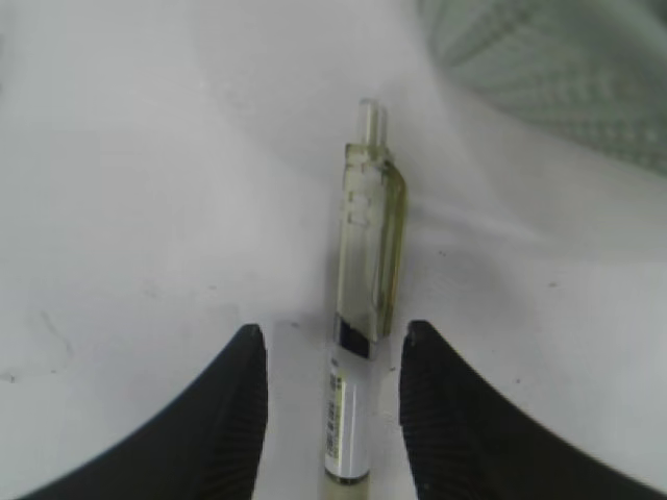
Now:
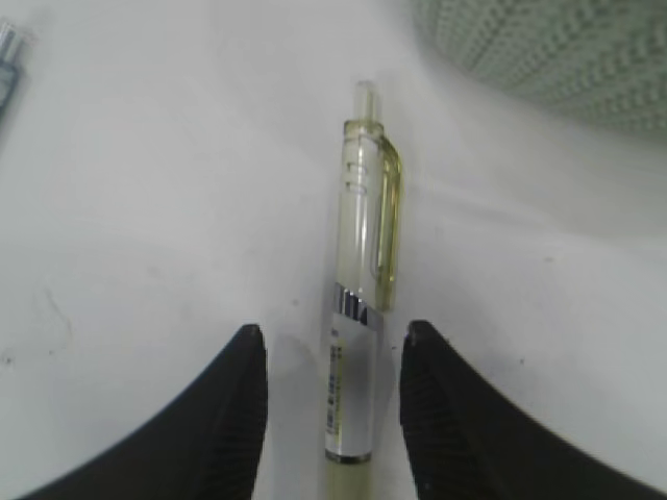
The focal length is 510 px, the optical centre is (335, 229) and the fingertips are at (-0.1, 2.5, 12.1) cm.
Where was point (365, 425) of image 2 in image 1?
[363, 449]
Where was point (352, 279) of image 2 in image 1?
[353, 312]
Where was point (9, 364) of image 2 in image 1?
[13, 381]
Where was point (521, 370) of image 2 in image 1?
[517, 388]
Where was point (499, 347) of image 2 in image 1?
[497, 368]
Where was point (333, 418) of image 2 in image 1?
[332, 443]
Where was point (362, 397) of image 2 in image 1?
[360, 423]
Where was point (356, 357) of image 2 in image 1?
[356, 387]
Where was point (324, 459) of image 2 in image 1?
[325, 476]
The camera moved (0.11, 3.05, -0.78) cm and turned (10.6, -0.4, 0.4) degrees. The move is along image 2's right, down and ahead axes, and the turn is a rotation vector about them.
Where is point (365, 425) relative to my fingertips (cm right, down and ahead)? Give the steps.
In image 1: (363, 449)
Lens distortion: small
Corrected for the turn = (363, 449) rotated by (-10.6, 0.4, -0.4) degrees = (372, 572)
Parallax in y = 572 - 425 = 147 px
Pixels from centre = 572 - 229 = 343 px
Depth = (focal length × move down - pixels from centre × move ahead) / parallax = (510 × 3.05 - 343 × (-0.78)) / 147 = (1555.5 - (-267.54)) / 147 = 1823.04 / 147 = 12.4 cm
Right of the camera = (x - centre x) × depth / focal length = (365 - 335) × 12.4 / 510 = 0.7 cm
Down from the camera = (y - centre y) × depth / focal length = (425 - 229) × 12.4 / 510 = 4.8 cm
Offset = (right, down, depth) - fingertips = (0.7, 4.8, 12.4) - (-0.1, 2.5, 12.1) = (0.8, 2.3, 0.3) cm
Between the fingers? no
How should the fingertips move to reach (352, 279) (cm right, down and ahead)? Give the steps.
In image 1: (353, 312)
Lens distortion: small
Corrected for the turn = (353, 312) rotated by (-10.6, 0.4, -0.4) degrees = (359, 413)
Parallax in y = 413 - 279 = 134 px
Pixels from centre = 413 - 229 = 184 px
Depth = (focal length × move down - pixels from centre × move ahead) / parallax = (510 × 3.05 - 184 × (-0.78)) / 134 = (1555.5 - (-143.52)) / 134 = 1699.02 / 134 = 12.7 cm
Right of the camera = (x - centre x) × depth / focal length = (352 - 335) × 12.7 / 510 = 0.4 cm
Down from the camera = (y - centre y) × depth / focal length = (279 - 229) × 12.7 / 510 = 1.2 cm
Offset = (right, down, depth) - fingertips = (0.4, 1.2, 12.7) - (-0.1, 2.5, 12.1) = (0.5, -1.3, 0.6) cm
Between the fingers? maybe
